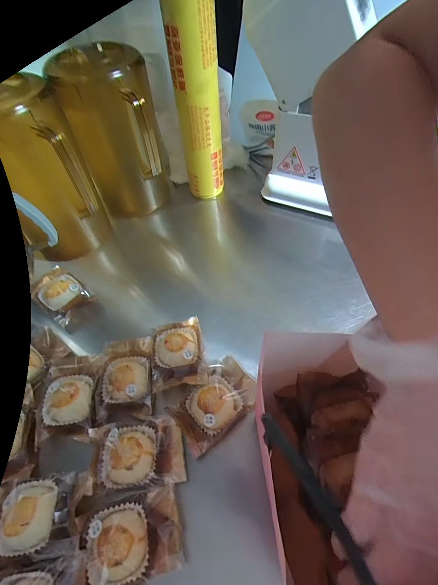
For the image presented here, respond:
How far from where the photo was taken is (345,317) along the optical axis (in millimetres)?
492

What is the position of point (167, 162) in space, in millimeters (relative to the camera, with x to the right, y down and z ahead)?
(-143, -361, 799)

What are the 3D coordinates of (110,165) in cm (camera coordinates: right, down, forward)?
(-25.4, -29.8, 67.2)

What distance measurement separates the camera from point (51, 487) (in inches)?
13.51

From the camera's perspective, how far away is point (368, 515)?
0.465 ft

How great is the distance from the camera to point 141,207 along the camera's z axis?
0.732 meters

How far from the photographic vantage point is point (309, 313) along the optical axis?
50.4cm

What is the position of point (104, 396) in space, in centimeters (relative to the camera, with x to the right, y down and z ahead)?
(-16.3, 14.8, 40.9)

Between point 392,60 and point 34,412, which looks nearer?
point 392,60

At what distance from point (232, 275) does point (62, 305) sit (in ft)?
1.718

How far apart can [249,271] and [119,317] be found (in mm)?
426

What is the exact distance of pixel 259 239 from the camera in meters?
0.855

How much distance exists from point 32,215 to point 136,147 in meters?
0.256

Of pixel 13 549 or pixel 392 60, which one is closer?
pixel 392 60

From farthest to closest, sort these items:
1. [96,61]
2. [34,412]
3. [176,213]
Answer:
[176,213] > [96,61] > [34,412]

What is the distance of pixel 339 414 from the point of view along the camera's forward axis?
0.267m

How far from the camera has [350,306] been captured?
0.507 metres

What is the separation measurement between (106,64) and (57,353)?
0.512 metres

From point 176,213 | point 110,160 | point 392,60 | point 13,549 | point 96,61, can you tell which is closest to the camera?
point 392,60

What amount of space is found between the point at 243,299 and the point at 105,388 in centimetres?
61.8

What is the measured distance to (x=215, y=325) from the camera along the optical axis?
3.193ft

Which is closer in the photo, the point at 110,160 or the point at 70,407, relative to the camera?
the point at 70,407

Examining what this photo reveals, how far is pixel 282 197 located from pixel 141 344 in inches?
18.50
